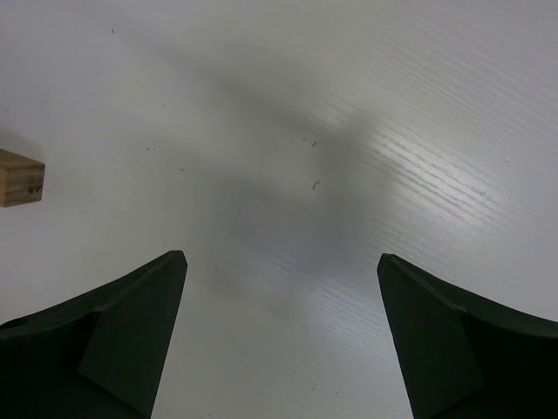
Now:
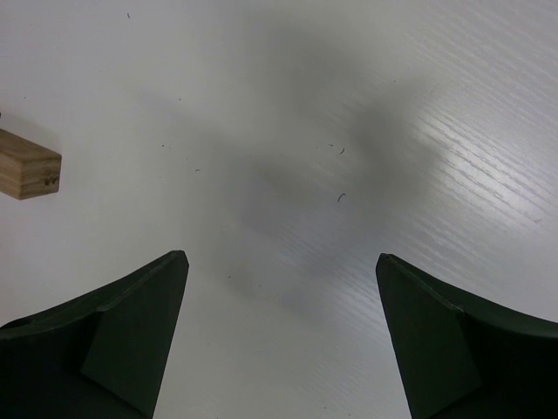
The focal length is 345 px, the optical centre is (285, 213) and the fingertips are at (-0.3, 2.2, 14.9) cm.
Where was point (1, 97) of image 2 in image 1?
out of view
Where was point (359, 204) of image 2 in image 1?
[330, 212]
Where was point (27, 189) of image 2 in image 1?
[12, 196]
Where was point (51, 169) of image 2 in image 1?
[34, 178]
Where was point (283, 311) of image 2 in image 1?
[267, 311]
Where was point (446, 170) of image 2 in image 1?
[402, 183]
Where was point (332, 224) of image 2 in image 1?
[307, 230]
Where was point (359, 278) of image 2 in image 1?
[334, 278]
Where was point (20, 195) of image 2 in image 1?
[5, 202]
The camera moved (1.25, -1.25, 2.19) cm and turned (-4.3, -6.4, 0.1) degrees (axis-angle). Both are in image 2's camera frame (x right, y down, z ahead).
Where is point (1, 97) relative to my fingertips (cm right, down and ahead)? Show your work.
Match in image 1: out of view, so can't triangulate
Depth ≈ 24.4 cm
Right of the camera ≈ -20.4 cm
Down from the camera ≈ -8.4 cm
From the fingertips = (right, down, depth) - fingertips = (-20.4, -8.4, 24.4) - (-0.3, 2.2, 14.9) = (-20.1, -10.6, 9.5) cm
If I closed now, would that point be between the fingertips? no
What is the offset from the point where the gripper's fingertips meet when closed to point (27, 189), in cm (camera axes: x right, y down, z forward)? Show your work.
Match in image 1: (12, 196)
Lens distortion: small
Corrected for the turn = (12, 196) rotated by (4.3, 6.4, -0.1) degrees = (68, 173)
Parallax in x = 68 - 27 = 41 px
Pixels from centre = 68 - 285 = -217 px
Depth = (focal length * move right - pixels from centre * move ahead) / parallax = (345 * 1.25 - (-217) * 2.19) / 41 = (431.25 - (-475.23)) / 41 = 906.48 / 41 = 22.1 cm
Right of the camera ≈ -16.8 cm
Down from the camera ≈ -1.6 cm
From the fingertips = (right, down, depth) - fingertips = (-16.8, -1.6, 22.1) - (-0.3, 2.2, 14.9) = (-16.5, -3.8, 7.2) cm
If I closed now, would that point be between the fingertips? no
